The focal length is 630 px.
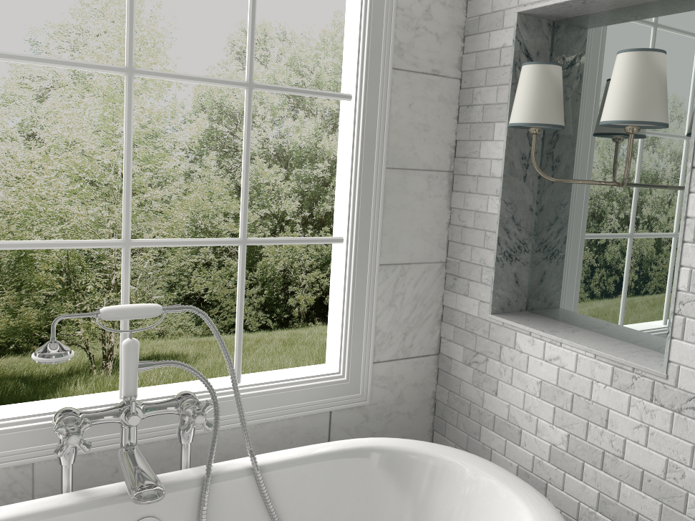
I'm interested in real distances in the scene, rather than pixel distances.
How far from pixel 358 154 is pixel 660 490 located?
1411 mm

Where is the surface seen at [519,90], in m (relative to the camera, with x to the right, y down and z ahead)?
(0.56, -0.56, 2.06)

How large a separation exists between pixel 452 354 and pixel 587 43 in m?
1.27

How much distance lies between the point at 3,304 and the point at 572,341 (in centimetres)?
601

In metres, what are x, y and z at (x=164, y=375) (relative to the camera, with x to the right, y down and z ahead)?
(-2.11, 1.32, 7.36)

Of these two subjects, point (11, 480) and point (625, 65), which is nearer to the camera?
point (625, 65)

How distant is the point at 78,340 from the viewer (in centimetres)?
681

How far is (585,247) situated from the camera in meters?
2.21

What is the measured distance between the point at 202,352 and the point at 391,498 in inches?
226

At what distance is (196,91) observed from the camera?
6989mm

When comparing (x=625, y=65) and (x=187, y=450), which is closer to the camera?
(x=625, y=65)

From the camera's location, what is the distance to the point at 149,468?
1.77m

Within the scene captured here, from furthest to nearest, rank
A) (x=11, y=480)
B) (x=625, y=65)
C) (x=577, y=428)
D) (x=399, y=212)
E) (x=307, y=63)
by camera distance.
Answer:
(x=307, y=63) > (x=399, y=212) > (x=577, y=428) > (x=11, y=480) > (x=625, y=65)

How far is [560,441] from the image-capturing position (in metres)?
2.11

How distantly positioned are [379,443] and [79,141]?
216 inches

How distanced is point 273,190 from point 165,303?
1.82 metres

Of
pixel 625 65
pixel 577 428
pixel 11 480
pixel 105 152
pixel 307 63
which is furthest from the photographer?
pixel 307 63

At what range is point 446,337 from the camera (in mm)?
2591

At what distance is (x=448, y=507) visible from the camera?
2055 millimetres

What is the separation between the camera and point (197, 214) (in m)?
7.23

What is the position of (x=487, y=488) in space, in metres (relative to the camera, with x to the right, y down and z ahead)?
(0.43, 0.70, 1.98)

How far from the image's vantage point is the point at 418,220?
2470mm

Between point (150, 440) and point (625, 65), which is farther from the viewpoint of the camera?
point (150, 440)
